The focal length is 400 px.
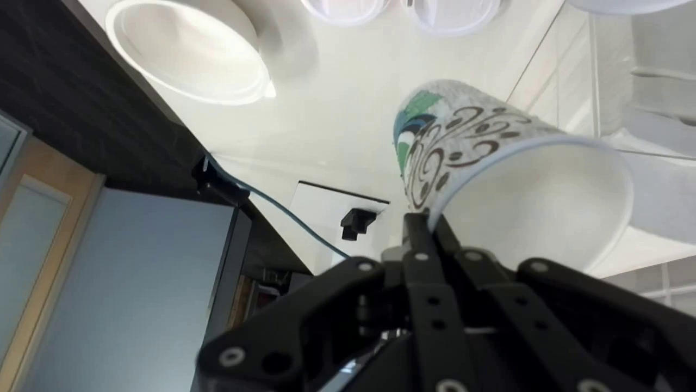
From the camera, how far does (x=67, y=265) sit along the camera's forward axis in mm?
3750

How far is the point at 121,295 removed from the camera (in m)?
3.76

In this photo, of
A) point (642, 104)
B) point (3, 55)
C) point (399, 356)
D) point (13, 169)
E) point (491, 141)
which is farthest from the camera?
point (13, 169)

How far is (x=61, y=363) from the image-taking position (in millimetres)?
3537

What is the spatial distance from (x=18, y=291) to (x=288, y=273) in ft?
14.96

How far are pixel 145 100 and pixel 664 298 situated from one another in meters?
2.96

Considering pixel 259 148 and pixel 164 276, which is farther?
pixel 164 276

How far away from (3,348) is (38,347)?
266 millimetres

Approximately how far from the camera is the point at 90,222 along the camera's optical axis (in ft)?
12.87

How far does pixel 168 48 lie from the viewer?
1.463 ft

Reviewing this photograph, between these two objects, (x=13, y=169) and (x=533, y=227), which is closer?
(x=533, y=227)

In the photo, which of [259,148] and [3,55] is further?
[3,55]

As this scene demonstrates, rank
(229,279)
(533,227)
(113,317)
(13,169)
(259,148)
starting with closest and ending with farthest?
(533,227) → (259,148) → (13,169) → (113,317) → (229,279)

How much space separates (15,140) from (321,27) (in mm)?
3869

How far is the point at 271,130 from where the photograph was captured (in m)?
0.65

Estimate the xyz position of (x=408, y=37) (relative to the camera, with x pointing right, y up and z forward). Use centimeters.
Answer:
(5.8, 16.2, 40.4)

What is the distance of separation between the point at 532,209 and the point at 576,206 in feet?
0.07

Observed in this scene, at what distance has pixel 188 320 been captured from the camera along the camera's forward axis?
12.423 ft

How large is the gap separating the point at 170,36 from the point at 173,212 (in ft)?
13.00

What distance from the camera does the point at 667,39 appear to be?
260mm

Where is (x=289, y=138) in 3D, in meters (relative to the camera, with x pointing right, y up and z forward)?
(-0.103, 0.098, 0.661)

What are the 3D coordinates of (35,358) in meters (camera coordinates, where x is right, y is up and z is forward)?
(-2.781, -1.417, 3.511)

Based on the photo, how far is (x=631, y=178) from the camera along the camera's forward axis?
164 millimetres
